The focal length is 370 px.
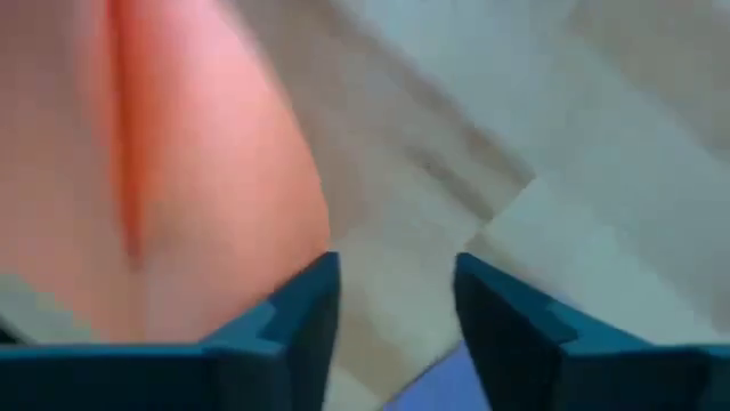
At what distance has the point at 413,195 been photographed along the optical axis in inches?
5.76

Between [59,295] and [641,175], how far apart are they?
28.2 centimetres

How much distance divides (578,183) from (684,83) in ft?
0.142

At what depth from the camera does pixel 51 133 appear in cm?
17.2

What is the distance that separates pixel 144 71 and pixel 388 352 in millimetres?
161

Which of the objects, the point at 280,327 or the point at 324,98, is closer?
the point at 280,327

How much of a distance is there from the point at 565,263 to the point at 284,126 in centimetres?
12.3

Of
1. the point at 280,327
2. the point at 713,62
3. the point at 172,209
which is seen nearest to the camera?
the point at 280,327

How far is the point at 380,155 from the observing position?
0.144 meters

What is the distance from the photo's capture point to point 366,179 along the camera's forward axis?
0.148 meters

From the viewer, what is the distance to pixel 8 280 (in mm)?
206

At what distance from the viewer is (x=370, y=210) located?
152 mm

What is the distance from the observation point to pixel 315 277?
3.32 inches

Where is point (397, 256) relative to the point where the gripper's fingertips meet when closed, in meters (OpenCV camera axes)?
(0.003, 0.002, 0.046)

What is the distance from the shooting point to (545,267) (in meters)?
0.145

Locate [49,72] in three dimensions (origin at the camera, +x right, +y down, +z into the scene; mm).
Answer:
(-140, -60, 163)

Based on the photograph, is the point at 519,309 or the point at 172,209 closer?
the point at 519,309

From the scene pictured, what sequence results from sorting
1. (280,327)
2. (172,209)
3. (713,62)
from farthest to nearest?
(172,209) > (713,62) > (280,327)

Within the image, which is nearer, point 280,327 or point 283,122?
point 280,327

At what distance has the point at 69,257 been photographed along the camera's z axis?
0.631 ft

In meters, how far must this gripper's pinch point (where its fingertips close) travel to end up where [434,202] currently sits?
0.045

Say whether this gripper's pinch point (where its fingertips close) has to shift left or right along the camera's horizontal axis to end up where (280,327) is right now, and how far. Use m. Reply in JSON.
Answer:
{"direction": "left", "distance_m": 0.025}

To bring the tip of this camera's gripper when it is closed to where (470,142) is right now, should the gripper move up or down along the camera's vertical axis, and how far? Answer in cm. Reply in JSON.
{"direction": "up", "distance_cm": 4.2}

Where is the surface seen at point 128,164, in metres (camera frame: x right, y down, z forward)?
(-0.108, -0.019, 0.168)

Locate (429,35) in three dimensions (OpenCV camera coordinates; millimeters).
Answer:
(22, -60, 128)

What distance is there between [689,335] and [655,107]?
0.298 ft

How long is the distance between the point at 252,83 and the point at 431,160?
0.076 metres
